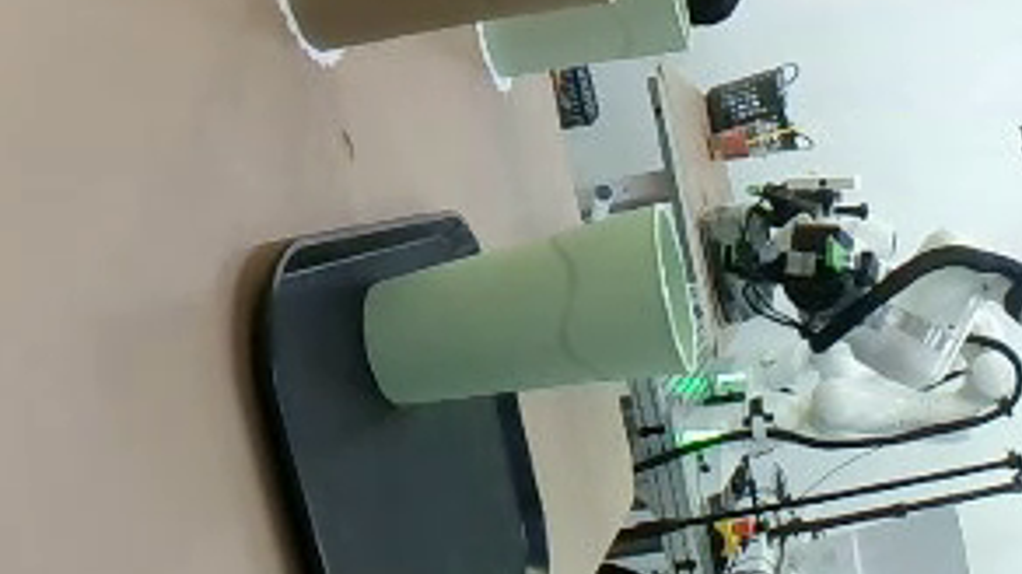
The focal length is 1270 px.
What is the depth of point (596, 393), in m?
1.154
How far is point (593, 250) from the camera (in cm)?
60.4
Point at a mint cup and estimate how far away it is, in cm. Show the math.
Position in the image: (589, 306)
Opposite edges: (519, 246), (536, 385)
Span in pixels = √((536 − 519)² + (385 − 246)²) = 140 px
Actual span ≈ 6.9 cm
Depth = focal length × actual span / span in pixels = 1270 × 6.9 / 140 = 62.6 cm
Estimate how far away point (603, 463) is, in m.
1.124
